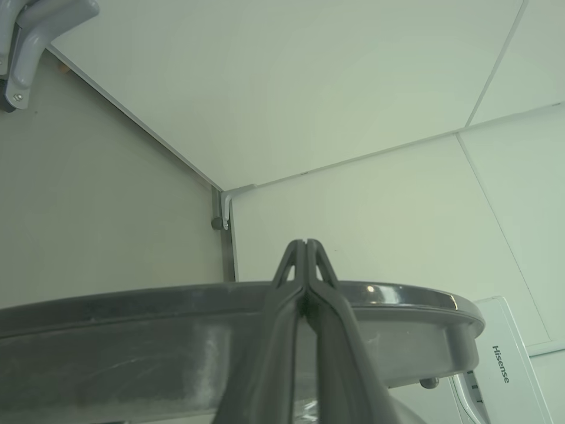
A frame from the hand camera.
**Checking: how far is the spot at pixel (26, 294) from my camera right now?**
60.2 centimetres

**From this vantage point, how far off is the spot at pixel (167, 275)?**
94.8 centimetres

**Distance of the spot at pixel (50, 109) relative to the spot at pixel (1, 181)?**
25.5 centimetres

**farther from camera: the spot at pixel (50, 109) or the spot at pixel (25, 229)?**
The spot at pixel (50, 109)

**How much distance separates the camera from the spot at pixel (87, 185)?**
83.8 centimetres

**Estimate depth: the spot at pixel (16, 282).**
58.9 centimetres

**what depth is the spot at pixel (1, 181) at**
61.7 centimetres

